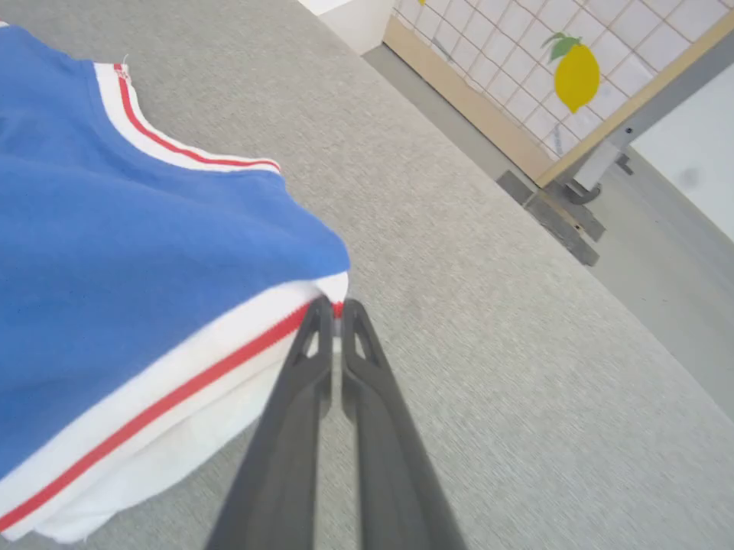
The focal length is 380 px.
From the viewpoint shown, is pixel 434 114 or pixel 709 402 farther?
pixel 434 114

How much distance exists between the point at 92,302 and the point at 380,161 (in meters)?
0.209

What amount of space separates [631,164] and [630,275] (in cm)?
24.6

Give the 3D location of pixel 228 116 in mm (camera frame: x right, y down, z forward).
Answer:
(-95, -110, 249)

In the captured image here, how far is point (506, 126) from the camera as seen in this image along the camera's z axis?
0.785 metres

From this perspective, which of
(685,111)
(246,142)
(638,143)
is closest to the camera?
(246,142)

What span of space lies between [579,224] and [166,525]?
2.854 feet

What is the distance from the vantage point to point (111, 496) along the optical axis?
0.415 feet

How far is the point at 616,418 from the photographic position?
0.860 feet

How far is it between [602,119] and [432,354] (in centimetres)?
63.5

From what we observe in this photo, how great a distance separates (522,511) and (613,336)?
0.476ft

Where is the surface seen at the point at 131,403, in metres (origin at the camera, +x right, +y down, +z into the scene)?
(-0.082, 0.045, 0.123)

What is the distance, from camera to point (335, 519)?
185 mm

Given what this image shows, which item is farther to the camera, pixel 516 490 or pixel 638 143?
pixel 638 143

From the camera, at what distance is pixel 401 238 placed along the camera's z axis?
25.8 cm

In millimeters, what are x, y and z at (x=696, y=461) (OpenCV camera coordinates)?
(224, 127, 274)

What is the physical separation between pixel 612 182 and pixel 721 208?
0.636ft

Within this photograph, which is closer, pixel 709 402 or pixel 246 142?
pixel 246 142

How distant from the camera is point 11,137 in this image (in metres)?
0.160

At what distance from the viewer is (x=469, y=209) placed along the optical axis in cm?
29.1

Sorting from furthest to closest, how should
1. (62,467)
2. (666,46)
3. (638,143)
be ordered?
(638,143), (666,46), (62,467)

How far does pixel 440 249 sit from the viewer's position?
26.5cm

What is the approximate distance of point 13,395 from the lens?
120 mm
